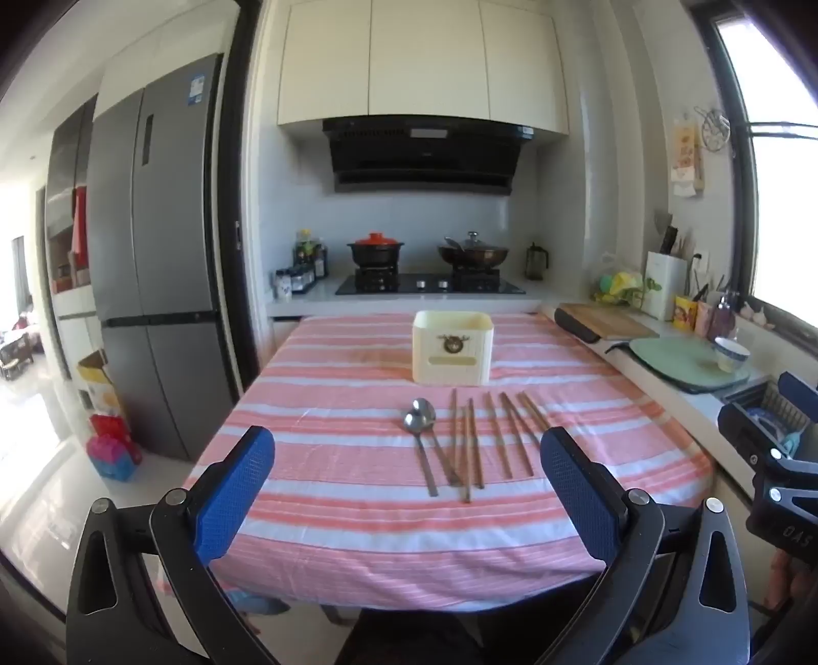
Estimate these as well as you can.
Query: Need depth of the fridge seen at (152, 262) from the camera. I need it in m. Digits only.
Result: 0.923
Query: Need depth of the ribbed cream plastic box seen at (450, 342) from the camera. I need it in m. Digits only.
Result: 0.608
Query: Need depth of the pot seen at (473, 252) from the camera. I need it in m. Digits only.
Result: 1.210
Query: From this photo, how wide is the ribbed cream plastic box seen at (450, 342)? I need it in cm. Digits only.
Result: 15.6
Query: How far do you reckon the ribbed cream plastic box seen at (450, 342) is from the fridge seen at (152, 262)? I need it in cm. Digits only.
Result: 117.7
